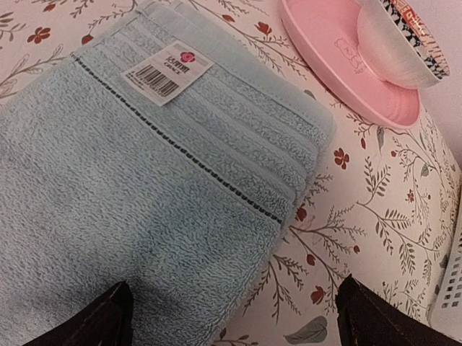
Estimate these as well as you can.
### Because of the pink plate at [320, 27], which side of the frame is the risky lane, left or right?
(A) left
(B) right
B

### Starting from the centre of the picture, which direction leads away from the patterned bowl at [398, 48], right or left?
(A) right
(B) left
B

